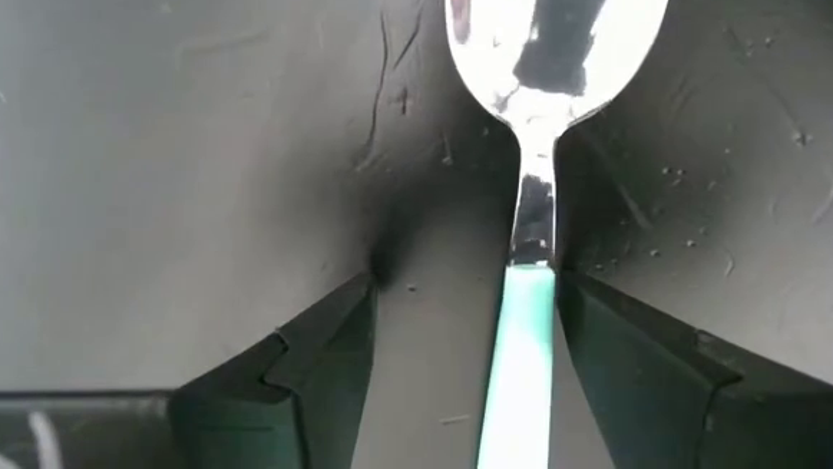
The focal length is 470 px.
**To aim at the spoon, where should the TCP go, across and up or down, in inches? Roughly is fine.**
The gripper is lined up with the spoon once it moves 0 inches to the right and 2 inches up.

